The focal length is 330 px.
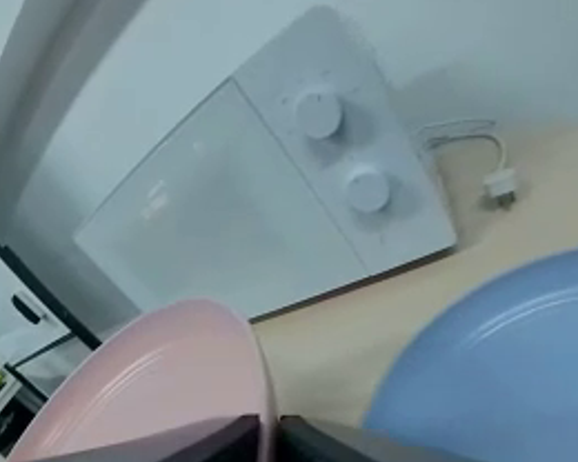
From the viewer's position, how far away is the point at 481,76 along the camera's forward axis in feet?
1.80

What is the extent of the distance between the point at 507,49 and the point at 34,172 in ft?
4.48

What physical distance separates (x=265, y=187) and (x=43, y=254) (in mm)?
1384

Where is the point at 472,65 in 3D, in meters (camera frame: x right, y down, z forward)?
(0.332, -0.303, 0.544)

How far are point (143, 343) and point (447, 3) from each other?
67.5cm

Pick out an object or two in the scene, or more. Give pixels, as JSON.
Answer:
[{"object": "pink plate", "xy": [156, 389]}]

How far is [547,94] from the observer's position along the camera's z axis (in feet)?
1.71

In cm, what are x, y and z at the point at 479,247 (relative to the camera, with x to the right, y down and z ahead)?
(17.8, 1.4, 29.3)

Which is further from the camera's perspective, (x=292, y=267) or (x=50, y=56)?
(x=50, y=56)

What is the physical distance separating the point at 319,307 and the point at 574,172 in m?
0.31

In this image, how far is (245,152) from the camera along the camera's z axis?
308 mm

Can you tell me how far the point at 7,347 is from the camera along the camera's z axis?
1.20 meters

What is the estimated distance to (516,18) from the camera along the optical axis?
1.575 feet

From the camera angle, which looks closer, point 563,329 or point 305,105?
point 563,329

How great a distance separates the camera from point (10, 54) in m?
0.62

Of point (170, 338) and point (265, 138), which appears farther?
point (265, 138)

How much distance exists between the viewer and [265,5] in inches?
23.11

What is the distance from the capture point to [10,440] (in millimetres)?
2044
